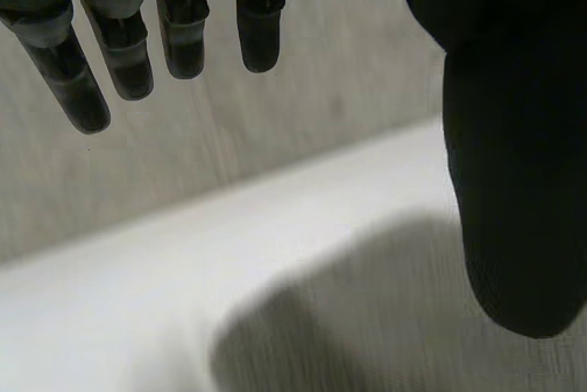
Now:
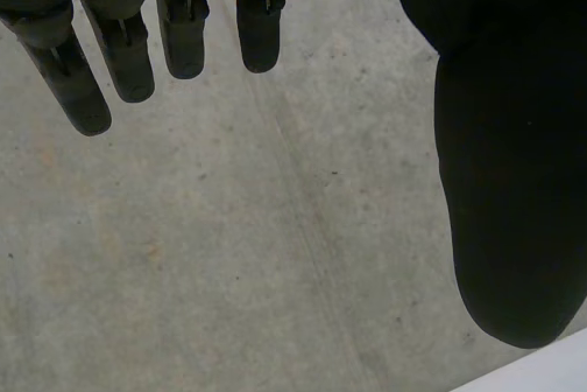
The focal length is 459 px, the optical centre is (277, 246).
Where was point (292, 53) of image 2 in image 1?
out of view
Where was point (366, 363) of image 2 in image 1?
[220, 119]
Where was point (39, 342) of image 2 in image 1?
out of view
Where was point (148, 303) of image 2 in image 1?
out of view
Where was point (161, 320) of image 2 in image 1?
out of view
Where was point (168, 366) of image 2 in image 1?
out of view
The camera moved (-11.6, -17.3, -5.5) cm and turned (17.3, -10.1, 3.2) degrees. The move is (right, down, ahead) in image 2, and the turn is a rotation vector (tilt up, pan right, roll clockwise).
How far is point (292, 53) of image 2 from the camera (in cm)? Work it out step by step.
Match in image 1: out of view, so can't triangulate
Depth by eye ≈ 76.1 cm
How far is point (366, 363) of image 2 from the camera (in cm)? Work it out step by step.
Match in image 1: (220, 119)
Lens distortion: small
Corrected for the turn = (220, 119) rotated by (-17.3, 10.1, -3.2) degrees = (299, 262)
Shift in y = 262 − 363 = -101 px
Pixels from centre = 262 − 246 = 16 px
Depth = (focal length × move down − pixels from centre × move ahead) ÷ shift = (459 × (-17.3) − 16 × (-5.5)) ÷ (-101) = (-7940.7 − (-88)) ÷ (-101) = -7852.7 ÷ (-101) = 77.7 cm
